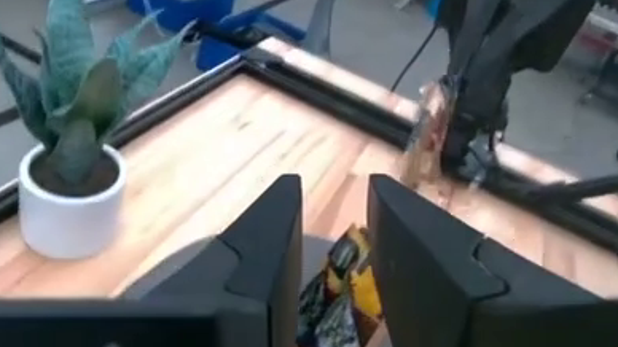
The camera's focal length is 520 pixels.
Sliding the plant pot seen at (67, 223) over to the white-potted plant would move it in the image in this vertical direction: up.
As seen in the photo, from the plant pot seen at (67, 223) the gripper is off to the right.
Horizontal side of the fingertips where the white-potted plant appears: left
